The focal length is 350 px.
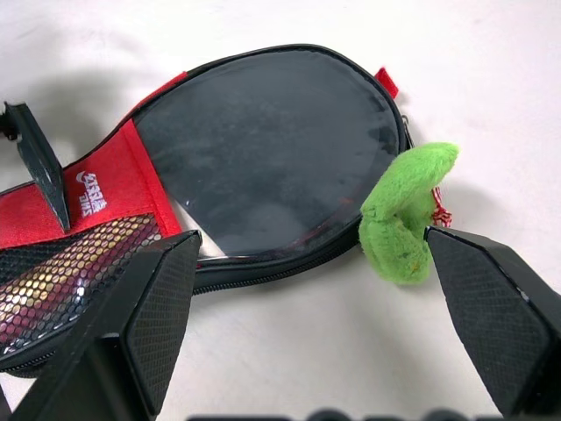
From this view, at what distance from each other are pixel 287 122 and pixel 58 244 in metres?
0.15

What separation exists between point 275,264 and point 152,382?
114mm

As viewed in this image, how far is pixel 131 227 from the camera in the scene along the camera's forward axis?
0.19 metres

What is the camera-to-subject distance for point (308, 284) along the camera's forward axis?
187 mm

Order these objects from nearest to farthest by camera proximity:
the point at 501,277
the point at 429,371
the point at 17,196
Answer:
the point at 501,277, the point at 429,371, the point at 17,196

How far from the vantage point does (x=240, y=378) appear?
0.17 metres

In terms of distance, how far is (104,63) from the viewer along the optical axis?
290 millimetres

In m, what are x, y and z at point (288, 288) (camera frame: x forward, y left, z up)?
(0.186, -0.007, -0.042)

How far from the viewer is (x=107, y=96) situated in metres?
0.27

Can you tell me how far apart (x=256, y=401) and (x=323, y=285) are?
6.5cm

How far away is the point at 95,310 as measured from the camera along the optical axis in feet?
0.21

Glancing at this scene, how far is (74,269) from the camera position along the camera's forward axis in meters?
0.18

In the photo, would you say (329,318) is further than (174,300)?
Yes

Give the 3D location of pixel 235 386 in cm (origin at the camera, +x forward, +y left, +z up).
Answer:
(16.6, 2.0, -8.5)

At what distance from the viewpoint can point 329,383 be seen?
16.4cm

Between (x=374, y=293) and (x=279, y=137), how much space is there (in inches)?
4.28

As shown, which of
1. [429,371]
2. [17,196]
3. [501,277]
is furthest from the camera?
[17,196]

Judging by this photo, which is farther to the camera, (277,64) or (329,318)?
(277,64)

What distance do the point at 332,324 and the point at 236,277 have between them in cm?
5.5

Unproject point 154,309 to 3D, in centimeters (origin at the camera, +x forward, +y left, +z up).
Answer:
(6.9, 2.4, -2.0)

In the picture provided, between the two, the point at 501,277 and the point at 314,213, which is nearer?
the point at 501,277

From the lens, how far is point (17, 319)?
0.17 metres
